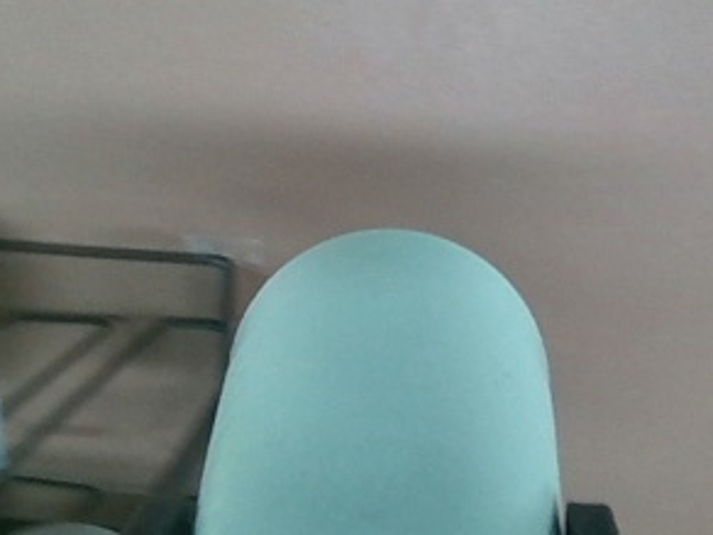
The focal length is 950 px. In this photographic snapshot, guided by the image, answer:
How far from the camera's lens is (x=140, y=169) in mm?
393

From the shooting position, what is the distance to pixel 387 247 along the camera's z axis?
0.194 meters

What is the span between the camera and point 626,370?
1.300ft

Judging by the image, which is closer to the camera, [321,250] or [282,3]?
[321,250]

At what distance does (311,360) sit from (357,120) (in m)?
0.226

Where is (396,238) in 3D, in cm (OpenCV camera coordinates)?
(0.9, -0.6, 19.8)

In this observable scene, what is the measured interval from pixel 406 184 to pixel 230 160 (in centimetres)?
7.2

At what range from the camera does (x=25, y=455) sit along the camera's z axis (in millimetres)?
423

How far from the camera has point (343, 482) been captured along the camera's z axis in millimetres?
141

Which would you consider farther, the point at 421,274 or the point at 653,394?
the point at 653,394

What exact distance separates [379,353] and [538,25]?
0.237 meters

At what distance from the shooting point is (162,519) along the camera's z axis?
0.152m

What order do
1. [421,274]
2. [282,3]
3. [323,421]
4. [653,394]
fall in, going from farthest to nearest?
[653,394] → [282,3] → [421,274] → [323,421]

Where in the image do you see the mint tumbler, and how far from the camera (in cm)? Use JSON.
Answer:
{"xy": [372, 497], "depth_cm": 13.8}

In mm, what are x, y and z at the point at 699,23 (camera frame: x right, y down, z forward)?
(136, -97, 358)

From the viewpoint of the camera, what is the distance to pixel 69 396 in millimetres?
416

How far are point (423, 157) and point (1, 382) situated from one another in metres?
0.203

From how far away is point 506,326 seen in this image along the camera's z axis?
18.2 cm
